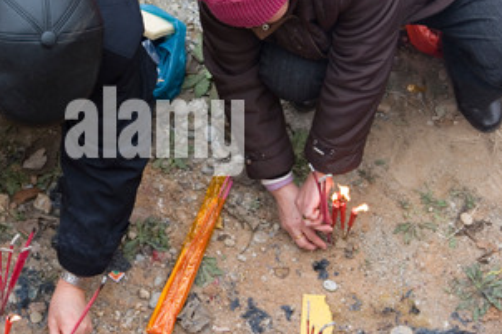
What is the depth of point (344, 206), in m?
2.514
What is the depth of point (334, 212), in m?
2.523
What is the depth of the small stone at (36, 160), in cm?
279.5
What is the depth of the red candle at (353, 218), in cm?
252.9
